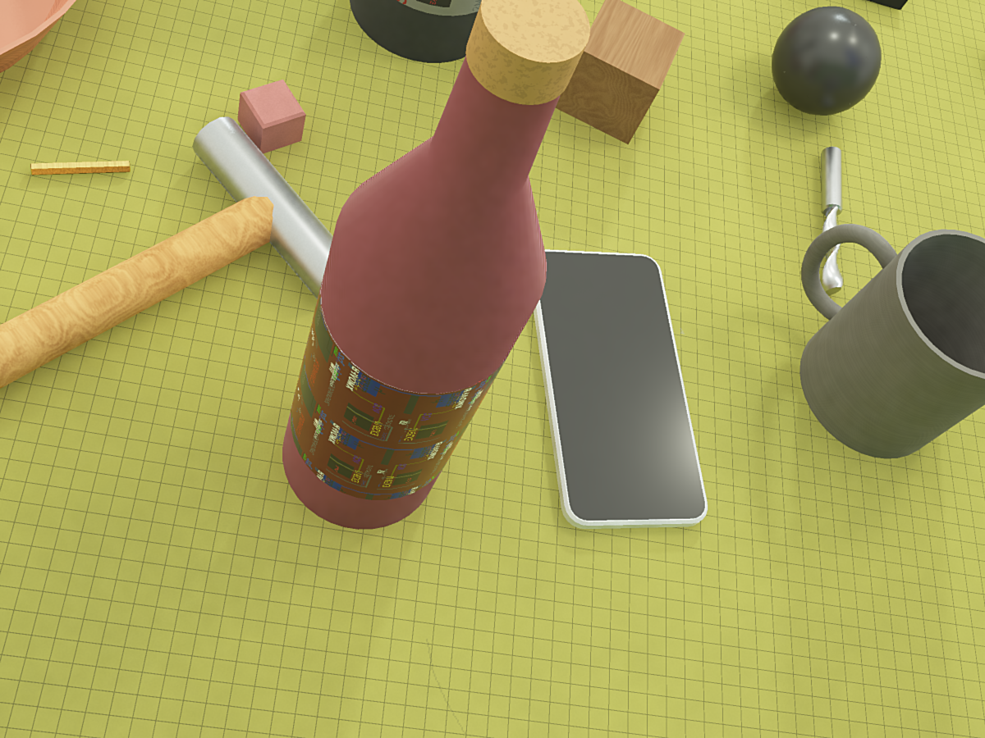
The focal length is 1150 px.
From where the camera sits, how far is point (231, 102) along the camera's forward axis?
63.8 centimetres

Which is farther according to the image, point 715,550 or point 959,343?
point 959,343

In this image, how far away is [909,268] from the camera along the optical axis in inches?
24.44

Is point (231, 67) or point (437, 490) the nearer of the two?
point (437, 490)

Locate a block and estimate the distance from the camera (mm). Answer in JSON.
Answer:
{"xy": [620, 70], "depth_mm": 654}

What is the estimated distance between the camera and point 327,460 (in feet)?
1.61

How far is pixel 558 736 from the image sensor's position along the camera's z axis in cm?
52.5

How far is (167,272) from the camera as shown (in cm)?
55.4

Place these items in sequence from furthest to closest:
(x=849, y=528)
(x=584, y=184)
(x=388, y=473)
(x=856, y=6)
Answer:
1. (x=856, y=6)
2. (x=584, y=184)
3. (x=849, y=528)
4. (x=388, y=473)

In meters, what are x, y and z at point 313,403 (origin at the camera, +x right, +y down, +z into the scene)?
(-0.072, 0.014, 0.466)

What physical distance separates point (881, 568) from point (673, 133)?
0.942ft

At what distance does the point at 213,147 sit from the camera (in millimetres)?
594

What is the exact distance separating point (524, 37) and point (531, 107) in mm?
21

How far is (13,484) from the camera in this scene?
51.4 cm

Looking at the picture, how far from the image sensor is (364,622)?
0.53m

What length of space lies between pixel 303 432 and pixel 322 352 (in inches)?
2.80

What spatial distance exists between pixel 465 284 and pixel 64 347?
250mm

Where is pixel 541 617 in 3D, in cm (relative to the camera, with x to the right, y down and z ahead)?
(2.3, 11.8, 54.8)
